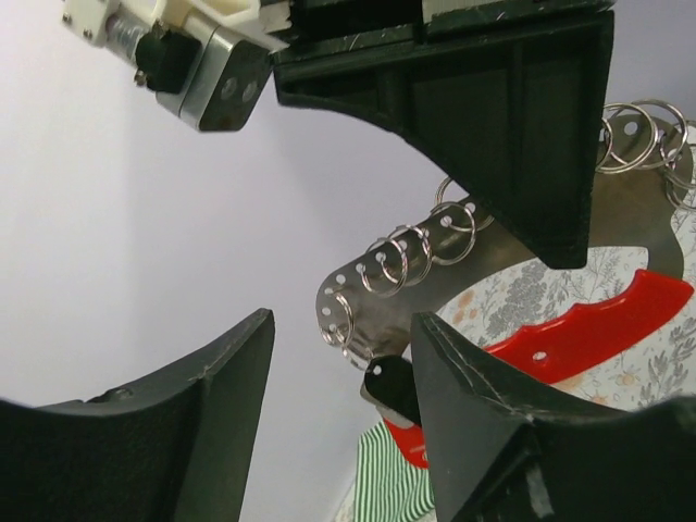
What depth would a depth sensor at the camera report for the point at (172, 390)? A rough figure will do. Roughly 3 in
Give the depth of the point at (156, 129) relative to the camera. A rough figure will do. Roughly 28 in
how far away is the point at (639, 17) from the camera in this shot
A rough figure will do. Roughly 21 in
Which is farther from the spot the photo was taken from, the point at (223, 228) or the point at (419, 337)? The point at (223, 228)
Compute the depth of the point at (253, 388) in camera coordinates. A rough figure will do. Roughly 5 in
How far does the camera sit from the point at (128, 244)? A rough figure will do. Roughly 27 in
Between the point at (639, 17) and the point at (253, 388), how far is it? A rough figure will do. Roughly 26 in
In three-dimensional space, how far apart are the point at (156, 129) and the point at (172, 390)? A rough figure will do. Roughly 29 in
